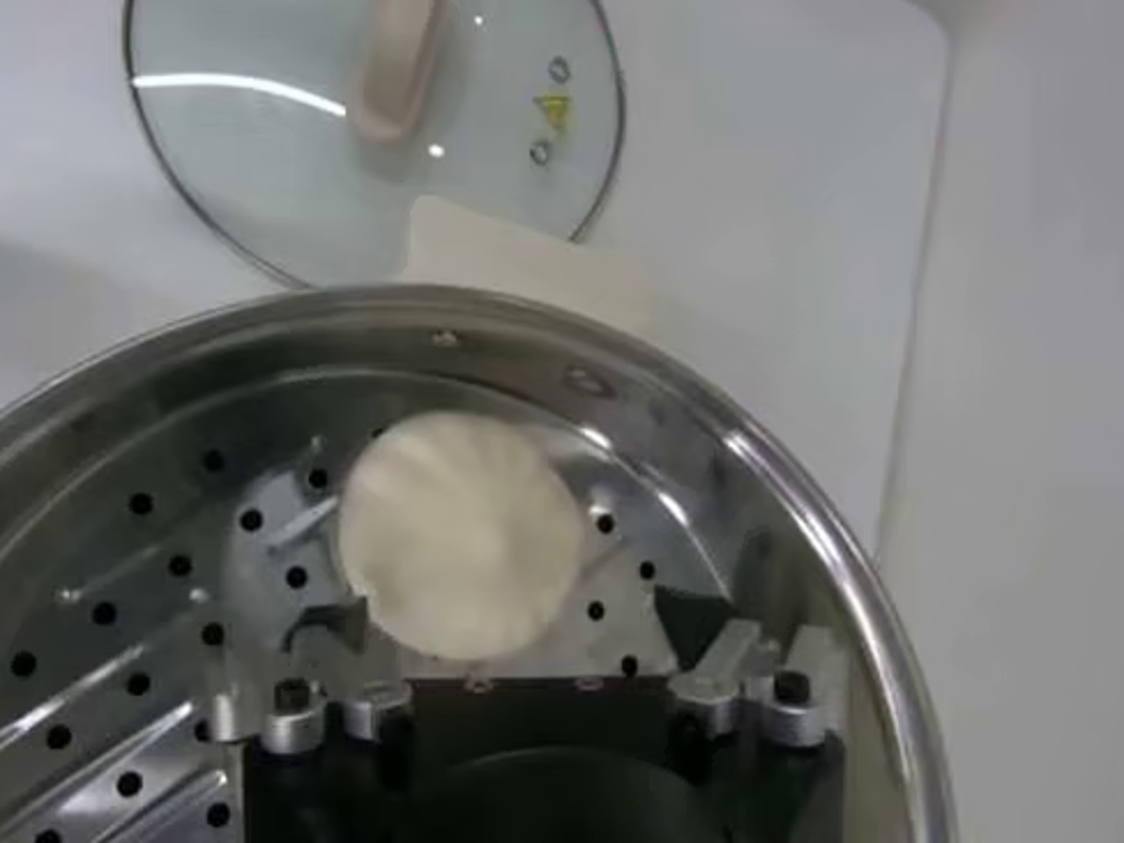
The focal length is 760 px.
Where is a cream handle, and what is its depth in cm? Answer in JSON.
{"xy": [399, 61], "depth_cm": 37.9}
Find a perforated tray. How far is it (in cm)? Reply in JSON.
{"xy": [107, 662], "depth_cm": 22.4}
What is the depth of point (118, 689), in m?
0.223
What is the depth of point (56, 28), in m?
0.394
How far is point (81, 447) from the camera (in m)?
0.220
